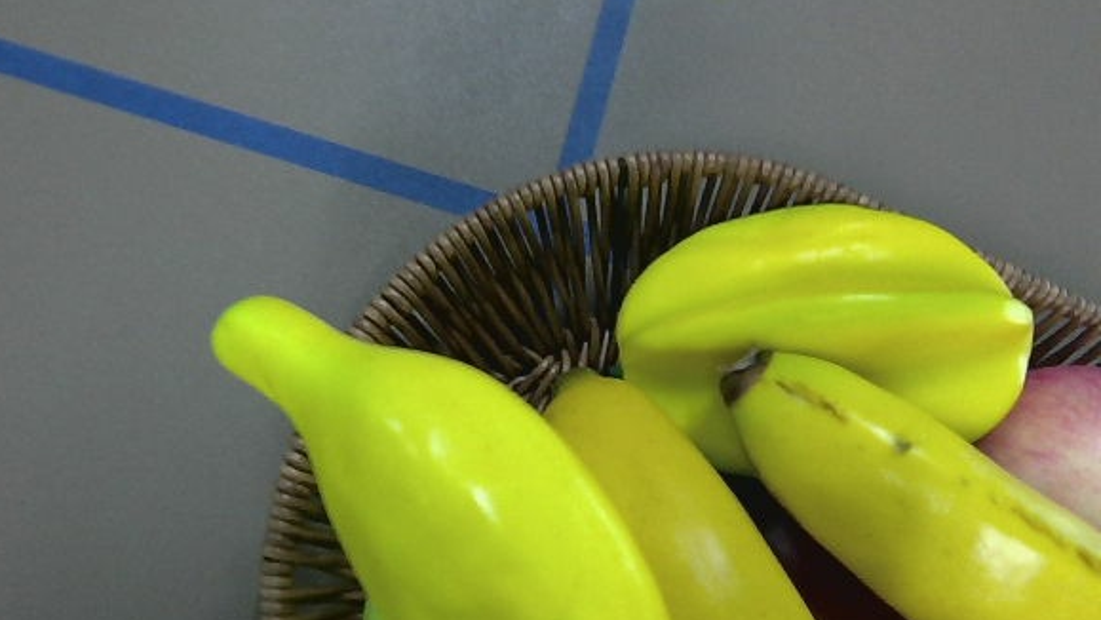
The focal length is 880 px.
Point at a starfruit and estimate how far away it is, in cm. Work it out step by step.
Pixel: (866, 290)
Edge pixels: (622, 362), (1019, 302)
Apparent span = √((1019 - 622)² + (362 - 302)²) = 402 px
Physical span ≈ 9.6 cm
Distance from the camera = focal length × physical span / apparent span = 880 × 9.6 / 402 = 21.0 cm
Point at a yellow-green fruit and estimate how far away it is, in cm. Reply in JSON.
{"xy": [993, 567], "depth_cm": 16.1}
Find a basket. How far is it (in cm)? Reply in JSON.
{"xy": [516, 295], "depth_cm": 24.9}
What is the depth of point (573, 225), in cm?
24.4
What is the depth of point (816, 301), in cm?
21.1
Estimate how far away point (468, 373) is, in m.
0.127
